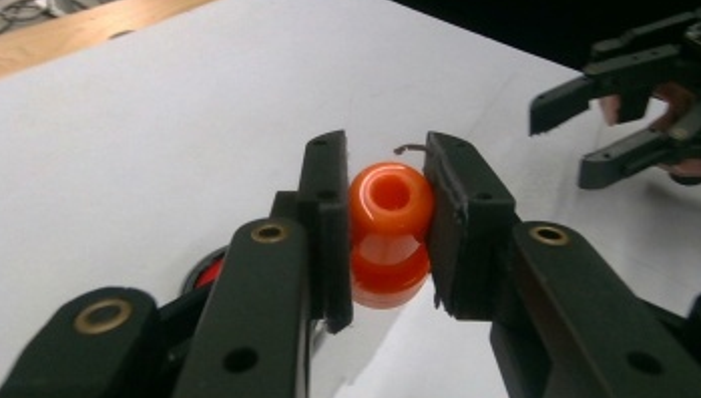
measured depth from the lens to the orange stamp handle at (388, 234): 97 millimeters
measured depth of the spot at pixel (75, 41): 399 millimeters
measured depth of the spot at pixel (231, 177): 275 millimeters
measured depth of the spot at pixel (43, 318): 194 millimeters
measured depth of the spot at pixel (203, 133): 301 millimeters
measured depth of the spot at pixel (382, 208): 101 millimeters
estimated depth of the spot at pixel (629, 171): 218 millimeters
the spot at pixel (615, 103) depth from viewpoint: 276 millimeters
